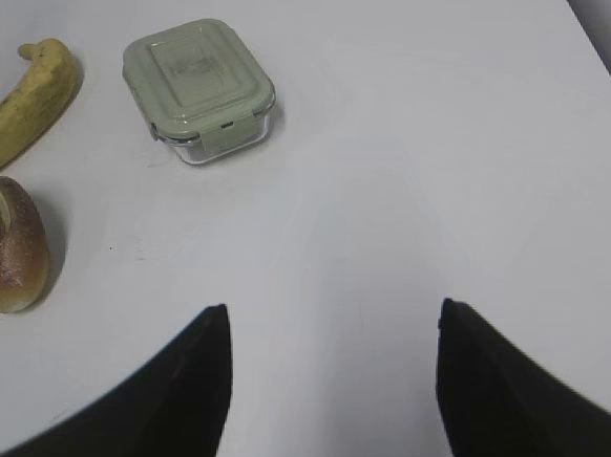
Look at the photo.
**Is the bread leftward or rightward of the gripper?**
Left.

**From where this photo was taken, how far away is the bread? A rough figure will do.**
37 centimetres.

